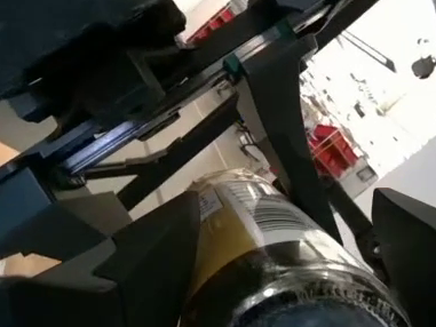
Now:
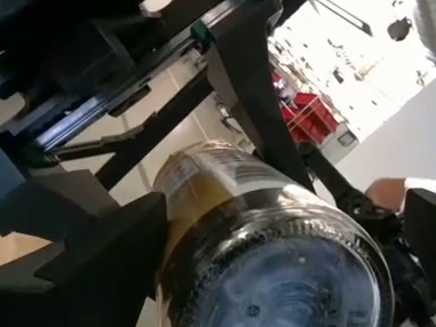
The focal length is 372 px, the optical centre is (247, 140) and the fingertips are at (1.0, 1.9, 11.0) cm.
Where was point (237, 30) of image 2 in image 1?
[270, 66]
